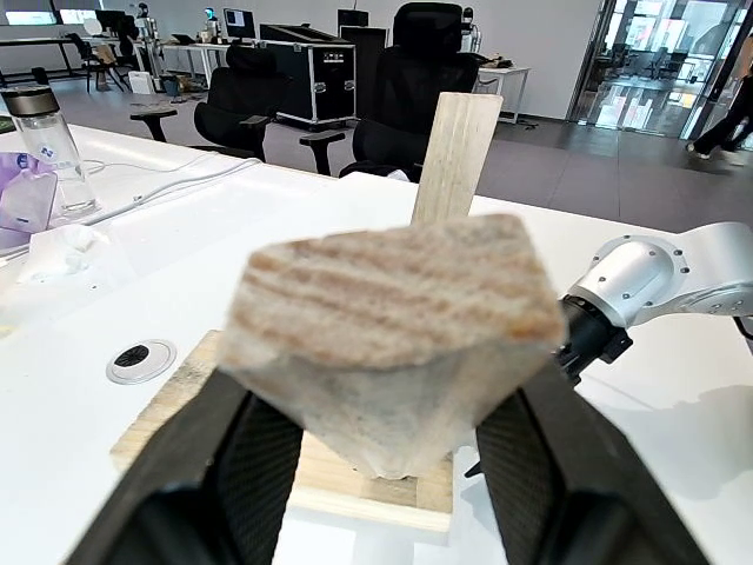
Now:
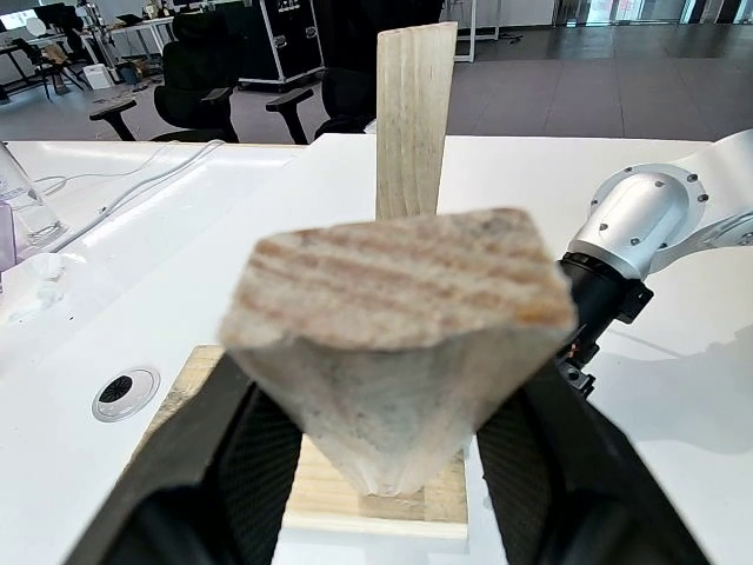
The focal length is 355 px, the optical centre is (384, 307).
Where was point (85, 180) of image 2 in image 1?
[125, 170]
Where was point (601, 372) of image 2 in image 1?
hidden
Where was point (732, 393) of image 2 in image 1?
[696, 450]
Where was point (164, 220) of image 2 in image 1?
[195, 217]
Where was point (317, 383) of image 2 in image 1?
on the gripper
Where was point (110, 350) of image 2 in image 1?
[128, 319]
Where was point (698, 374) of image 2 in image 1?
[667, 429]
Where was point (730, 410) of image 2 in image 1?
[693, 464]
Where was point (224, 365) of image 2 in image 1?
on the gripper
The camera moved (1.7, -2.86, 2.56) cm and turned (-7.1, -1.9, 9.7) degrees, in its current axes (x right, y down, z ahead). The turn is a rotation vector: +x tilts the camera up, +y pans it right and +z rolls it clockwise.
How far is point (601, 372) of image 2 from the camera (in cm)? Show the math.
Match in image 1: hidden, so can't triangulate
Depth ≈ 27.7 cm
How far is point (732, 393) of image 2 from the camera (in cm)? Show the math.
Match in image 1: (696, 450)
Lens distortion: small
Without the rotation = (696, 450) rotated by (7.1, 1.9, -9.7) degrees = (723, 350)
Disparity in y = 350 - 393 = -43 px
Pixels from centre = 350 - 307 = 43 px
Depth = (focal length * move down - pixels from centre * move ahead) / disparity = (355 * (-2.86) - 43 * 2.56) / (-43) = (-1015.3 - 110.08) / (-43) = -1125.38 / (-43) = 26.2 cm
